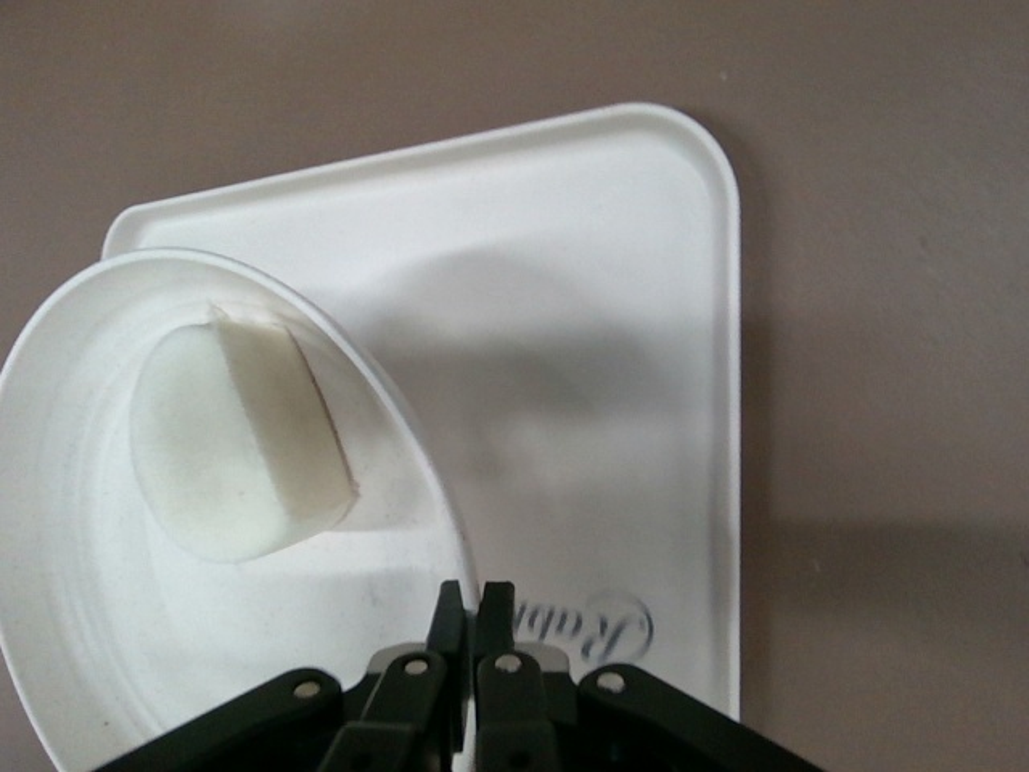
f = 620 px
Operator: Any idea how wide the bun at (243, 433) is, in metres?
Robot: around 0.06 m
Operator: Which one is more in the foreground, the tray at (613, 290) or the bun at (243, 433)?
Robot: the bun
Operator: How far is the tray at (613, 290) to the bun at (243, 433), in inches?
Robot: around 5 in
